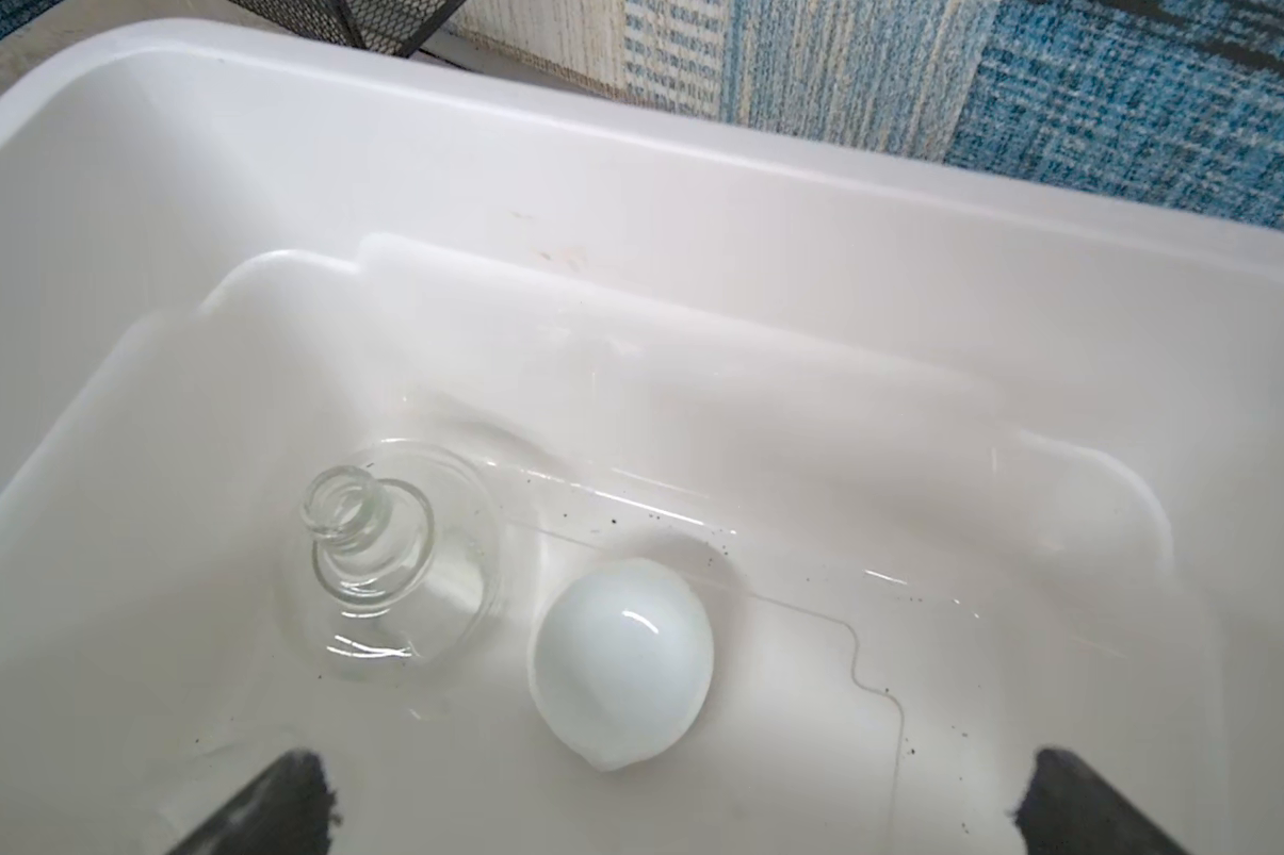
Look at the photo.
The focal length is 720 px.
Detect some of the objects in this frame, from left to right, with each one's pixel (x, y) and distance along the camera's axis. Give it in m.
clear glass flask: [400, 547]; 0.228 m
white egg: [621, 662]; 0.269 m

